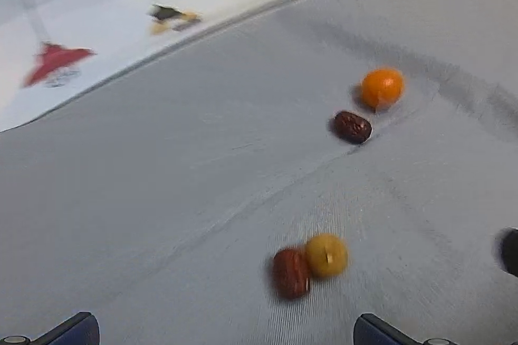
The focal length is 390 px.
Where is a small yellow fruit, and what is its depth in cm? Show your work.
Location: (326, 254)
Edge pixels: (321, 234), (332, 276)
Size in pixels = sqrt((332 - 321)^2 + (276 - 234)^2) = 43 px
True size ≈ 2.5 cm
Distance from the camera = focal length * true size / size in pixels = 390 * 2.5 / 43 = 22.7 cm
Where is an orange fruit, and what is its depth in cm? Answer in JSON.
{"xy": [382, 85], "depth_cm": 29.6}
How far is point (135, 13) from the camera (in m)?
0.397
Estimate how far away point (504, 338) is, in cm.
19.1
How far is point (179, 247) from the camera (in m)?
0.244
